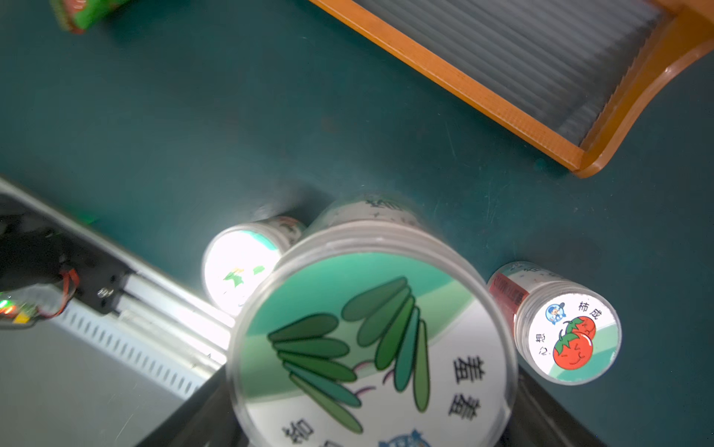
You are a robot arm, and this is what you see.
Question: I need the actual distance from pixel [207, 399] to pixel [71, 96], not the on-screen one. (Unit: m) Just the number.
Answer: 0.460

Question: Pixel [107, 300] is how far from the camera? (Unit: m) Just the number.
Answer: 0.324

Question: Is pixel [71, 96] farther from the camera than pixel [207, 399]? (Y/N)
Answer: Y.

Question: What's the depth of pixel [536, 65] in this frame? (Unit: m) Just the number.
Answer: 0.283

Question: Tell me the distance from the camera to pixel [578, 220]. (Unit: m) Just the number.
Answer: 0.296

Question: How distant is pixel [536, 65] from pixel [107, 300]? (Unit: m) Just the number.
Answer: 0.589

